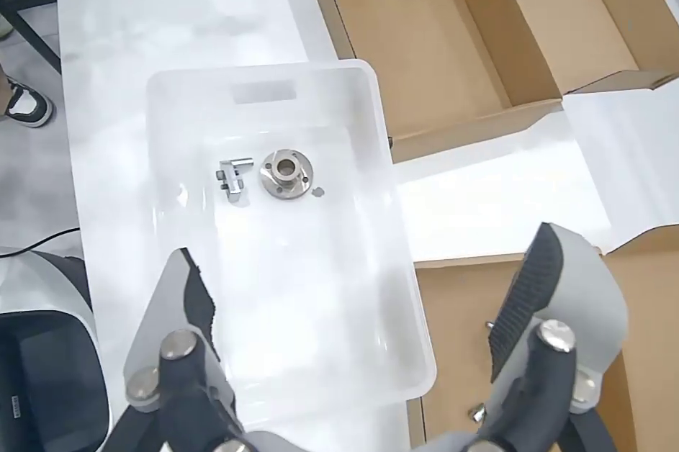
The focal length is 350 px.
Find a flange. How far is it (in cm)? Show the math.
Pixel: (286, 171)
Opposite edges: (261, 174), (312, 174)
Apparent size = 312 − 261 = 51 px
True size ≈ 5.5 cm
Depth = focal length × true size ÷ apparent size = 350 × 5.5 ÷ 51 = 37.7 cm
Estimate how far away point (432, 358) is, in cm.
27.0
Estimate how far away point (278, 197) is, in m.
0.37
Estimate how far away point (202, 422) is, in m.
0.07
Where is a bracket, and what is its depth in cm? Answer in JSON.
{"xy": [230, 178], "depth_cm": 36.0}
